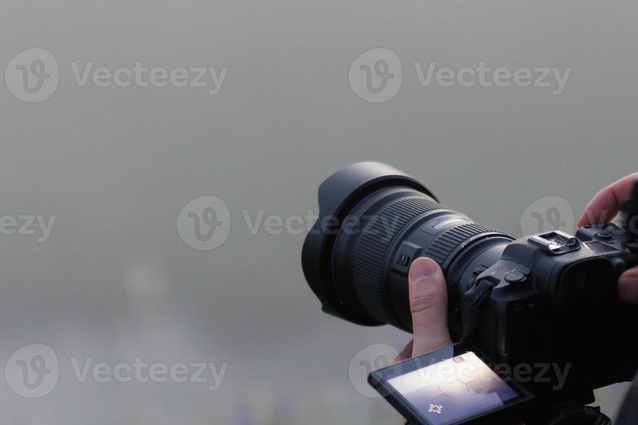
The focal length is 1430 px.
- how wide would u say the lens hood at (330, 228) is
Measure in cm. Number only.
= 9.9
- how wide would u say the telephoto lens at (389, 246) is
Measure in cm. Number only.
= 9.7
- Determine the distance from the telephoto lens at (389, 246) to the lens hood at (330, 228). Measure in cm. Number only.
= 6.8
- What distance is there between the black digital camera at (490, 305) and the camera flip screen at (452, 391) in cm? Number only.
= 5.4
